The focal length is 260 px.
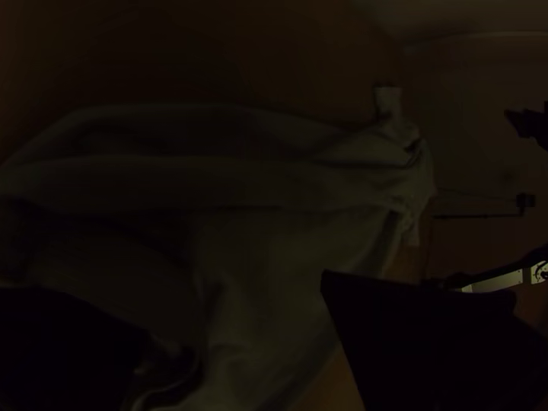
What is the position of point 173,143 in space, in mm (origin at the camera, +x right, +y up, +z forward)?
(-42, 27, 104)

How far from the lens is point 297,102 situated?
0.183 m

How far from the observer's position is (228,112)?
12.3cm

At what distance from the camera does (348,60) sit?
270 millimetres

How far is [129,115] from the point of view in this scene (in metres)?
0.090

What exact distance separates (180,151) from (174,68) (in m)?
0.043

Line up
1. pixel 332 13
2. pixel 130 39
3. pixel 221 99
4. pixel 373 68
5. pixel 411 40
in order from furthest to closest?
1. pixel 411 40
2. pixel 373 68
3. pixel 332 13
4. pixel 221 99
5. pixel 130 39

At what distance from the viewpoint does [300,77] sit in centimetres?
18.9

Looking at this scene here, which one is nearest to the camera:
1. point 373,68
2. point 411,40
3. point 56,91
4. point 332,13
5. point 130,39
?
point 56,91

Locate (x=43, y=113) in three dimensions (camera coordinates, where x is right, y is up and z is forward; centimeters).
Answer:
(-8.4, 3.5, 6.4)

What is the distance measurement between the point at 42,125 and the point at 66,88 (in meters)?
0.018

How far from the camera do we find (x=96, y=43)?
0.078 metres

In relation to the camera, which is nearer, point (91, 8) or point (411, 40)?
point (91, 8)

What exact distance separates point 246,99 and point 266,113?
1.4 centimetres

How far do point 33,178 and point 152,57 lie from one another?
0.249 ft

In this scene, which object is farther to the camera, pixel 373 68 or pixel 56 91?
pixel 373 68

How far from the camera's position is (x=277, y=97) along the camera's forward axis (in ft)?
0.544

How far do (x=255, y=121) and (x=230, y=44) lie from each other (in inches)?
2.16

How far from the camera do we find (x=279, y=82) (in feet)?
0.551

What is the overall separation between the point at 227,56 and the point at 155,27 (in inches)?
1.85

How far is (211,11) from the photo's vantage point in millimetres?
125

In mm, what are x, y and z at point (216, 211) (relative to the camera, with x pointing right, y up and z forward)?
(-27, -3, 124)
